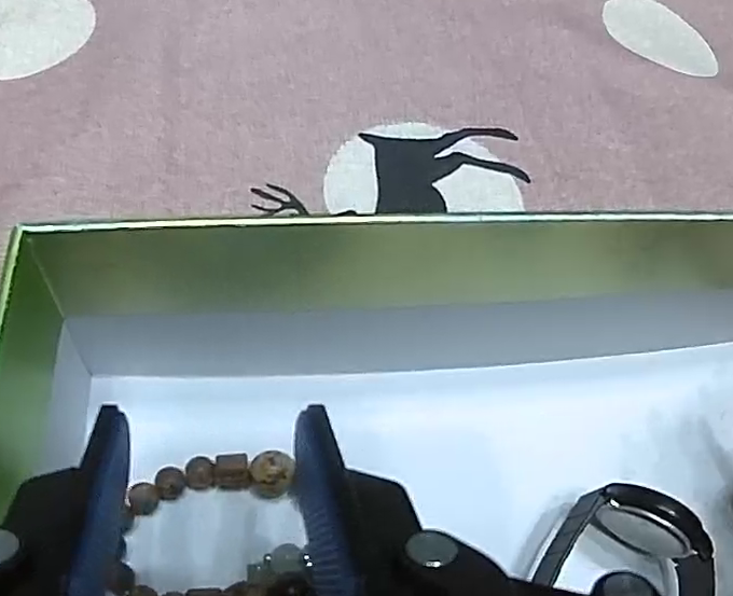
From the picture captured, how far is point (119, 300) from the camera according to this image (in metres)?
0.140

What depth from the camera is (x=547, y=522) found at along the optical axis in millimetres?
177

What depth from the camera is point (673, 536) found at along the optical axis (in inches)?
5.95

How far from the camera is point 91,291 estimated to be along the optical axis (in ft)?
0.443

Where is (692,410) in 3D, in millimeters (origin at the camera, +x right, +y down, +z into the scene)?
(112, 38, 203)

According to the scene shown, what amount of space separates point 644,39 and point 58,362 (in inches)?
12.52

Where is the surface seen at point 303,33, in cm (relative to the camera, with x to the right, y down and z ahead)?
(-2.4, -11.3, 26.9)

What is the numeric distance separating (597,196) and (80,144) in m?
0.198

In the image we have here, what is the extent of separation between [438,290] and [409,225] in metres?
0.027

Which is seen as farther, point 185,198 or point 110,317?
point 185,198

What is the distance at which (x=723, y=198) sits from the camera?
0.856 ft

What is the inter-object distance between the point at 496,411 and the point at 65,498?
0.135 meters

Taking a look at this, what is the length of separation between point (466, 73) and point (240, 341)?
0.554 ft

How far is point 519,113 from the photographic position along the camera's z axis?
0.865 feet

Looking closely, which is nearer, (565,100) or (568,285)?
(568,285)

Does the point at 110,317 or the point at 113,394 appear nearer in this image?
the point at 110,317

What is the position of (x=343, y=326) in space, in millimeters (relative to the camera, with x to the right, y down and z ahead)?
(-6, 7, 161)

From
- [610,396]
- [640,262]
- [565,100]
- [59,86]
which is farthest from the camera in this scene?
[565,100]

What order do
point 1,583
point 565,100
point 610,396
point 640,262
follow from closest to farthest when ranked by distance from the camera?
point 1,583, point 640,262, point 610,396, point 565,100

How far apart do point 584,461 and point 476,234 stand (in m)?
0.092

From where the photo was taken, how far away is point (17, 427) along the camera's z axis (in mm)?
113

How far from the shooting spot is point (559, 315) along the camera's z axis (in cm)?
17.4

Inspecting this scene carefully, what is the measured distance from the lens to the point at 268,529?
16.4 cm
